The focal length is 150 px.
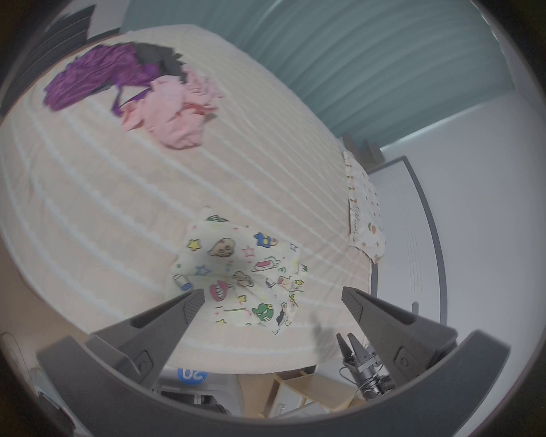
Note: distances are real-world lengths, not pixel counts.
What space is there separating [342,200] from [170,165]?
763 millimetres

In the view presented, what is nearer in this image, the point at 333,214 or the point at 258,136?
the point at 258,136

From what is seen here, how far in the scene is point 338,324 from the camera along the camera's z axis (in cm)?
47.7

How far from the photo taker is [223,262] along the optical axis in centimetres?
26.0

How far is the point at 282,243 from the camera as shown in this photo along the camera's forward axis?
348mm

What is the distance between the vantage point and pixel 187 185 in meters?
0.29

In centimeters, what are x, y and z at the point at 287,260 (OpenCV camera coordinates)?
(3.7, 10.0, 34.2)

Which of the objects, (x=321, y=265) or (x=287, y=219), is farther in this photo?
(x=321, y=265)

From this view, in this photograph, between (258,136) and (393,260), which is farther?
(393,260)

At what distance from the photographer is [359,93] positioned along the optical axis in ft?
3.02

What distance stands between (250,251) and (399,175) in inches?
54.86

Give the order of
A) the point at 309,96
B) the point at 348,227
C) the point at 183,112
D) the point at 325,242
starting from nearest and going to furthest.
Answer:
1. the point at 183,112
2. the point at 325,242
3. the point at 348,227
4. the point at 309,96

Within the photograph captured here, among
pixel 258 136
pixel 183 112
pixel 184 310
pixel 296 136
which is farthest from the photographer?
pixel 296 136

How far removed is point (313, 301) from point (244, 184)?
411mm

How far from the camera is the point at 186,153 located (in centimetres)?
30.0

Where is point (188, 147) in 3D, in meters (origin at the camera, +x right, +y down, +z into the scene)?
(-0.201, -0.171, 0.305)

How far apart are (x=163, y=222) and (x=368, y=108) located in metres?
1.70

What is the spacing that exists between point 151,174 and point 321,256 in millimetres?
546

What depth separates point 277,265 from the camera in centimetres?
32.4

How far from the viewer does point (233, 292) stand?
249 mm

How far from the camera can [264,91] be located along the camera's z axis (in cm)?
61.2

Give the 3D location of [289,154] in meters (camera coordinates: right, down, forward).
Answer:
(0.070, -0.255, 0.554)

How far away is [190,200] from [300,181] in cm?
39.6
